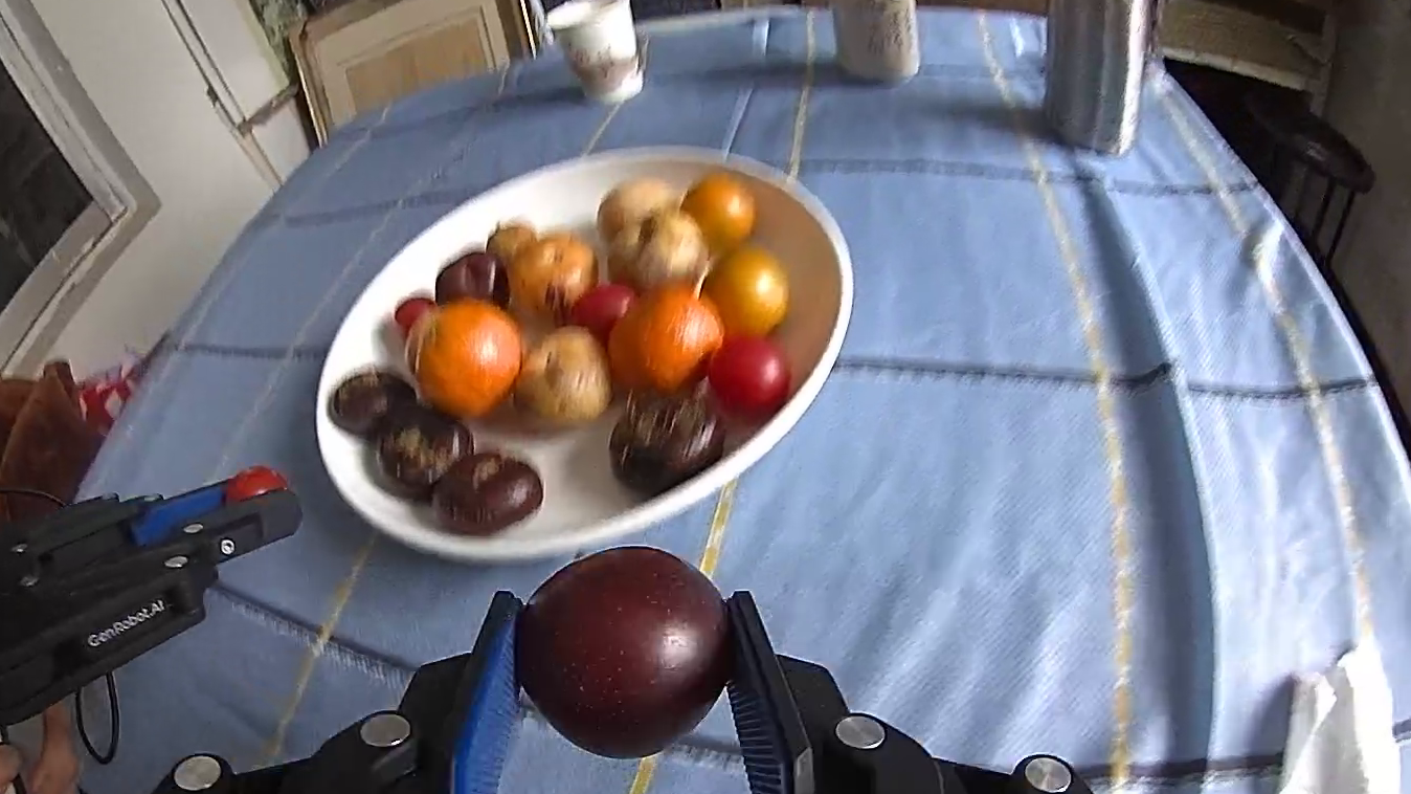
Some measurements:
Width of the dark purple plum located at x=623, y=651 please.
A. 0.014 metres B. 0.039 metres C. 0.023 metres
B
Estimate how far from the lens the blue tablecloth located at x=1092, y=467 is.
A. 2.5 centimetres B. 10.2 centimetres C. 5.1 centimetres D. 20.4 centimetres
D
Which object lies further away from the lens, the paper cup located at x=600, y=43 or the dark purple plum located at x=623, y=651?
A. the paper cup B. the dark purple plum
A
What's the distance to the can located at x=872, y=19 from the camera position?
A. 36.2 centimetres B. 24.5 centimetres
A
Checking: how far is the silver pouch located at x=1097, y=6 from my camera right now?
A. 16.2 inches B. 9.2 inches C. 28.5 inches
B
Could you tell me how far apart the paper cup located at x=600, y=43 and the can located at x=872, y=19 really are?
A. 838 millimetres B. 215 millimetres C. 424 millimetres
B
